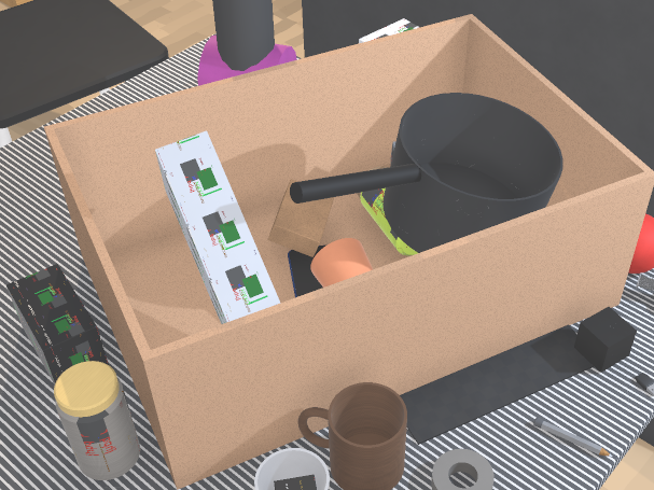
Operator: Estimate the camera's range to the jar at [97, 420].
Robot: 36.5 inches
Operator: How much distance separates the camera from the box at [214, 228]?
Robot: 37.3 inches
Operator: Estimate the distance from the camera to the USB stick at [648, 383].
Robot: 41.9 inches
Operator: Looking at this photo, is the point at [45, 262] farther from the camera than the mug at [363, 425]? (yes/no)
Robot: yes
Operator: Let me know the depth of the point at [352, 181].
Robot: 37.6 inches
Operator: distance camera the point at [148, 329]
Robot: 45.5 inches
